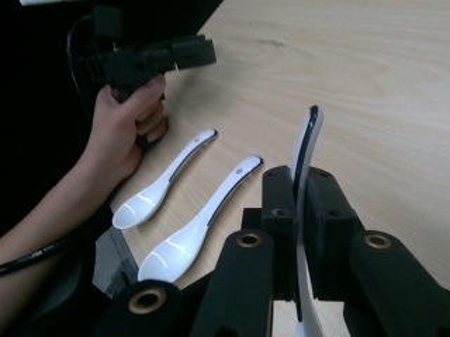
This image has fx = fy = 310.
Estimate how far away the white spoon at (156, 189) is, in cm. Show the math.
Actual span ≈ 13.1 cm
Opposite edges: (118, 228), (215, 131)
Span in pixels = √((215 − 118)² + (228 − 131)²) = 137 px
Depth = focal length × actual span / span in pixels = 310 × 13.1 / 137 = 29.6 cm
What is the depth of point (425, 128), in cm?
18.9
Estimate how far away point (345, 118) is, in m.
0.23
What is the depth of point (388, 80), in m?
0.22
